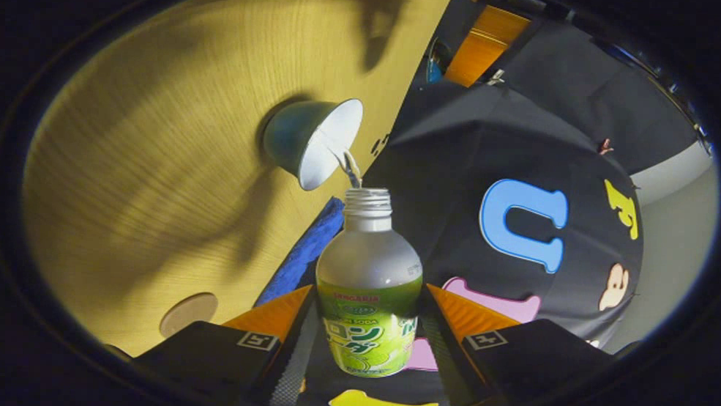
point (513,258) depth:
48.2 centimetres
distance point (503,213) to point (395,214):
28.6 centimetres
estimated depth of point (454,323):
8.8 centimetres
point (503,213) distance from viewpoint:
50.7 centimetres
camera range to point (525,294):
46.3 centimetres
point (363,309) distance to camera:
10.8 centimetres
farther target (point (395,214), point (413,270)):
Point (395,214)
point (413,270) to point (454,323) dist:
4.0 centimetres
